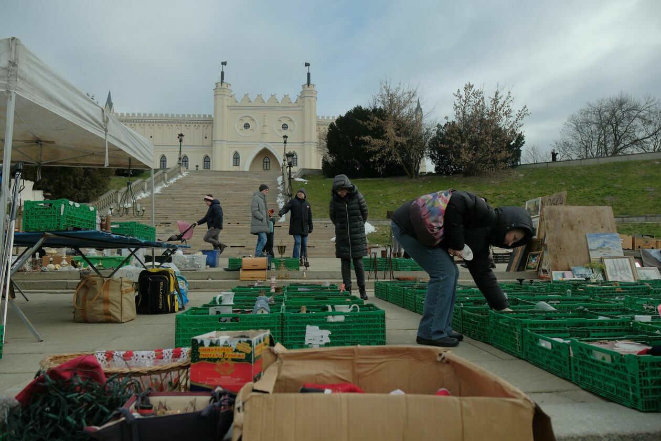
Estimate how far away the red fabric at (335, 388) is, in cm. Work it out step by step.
Opposite edges: (300, 389), (362, 389)
Physical size ≈ 29.3 cm
Apparent size = 362 - 300 = 62 px
Focal length ≈ 440 px
Depth = focal length × physical size / apparent size = 440 × 29.3 / 62 = 207.9 cm
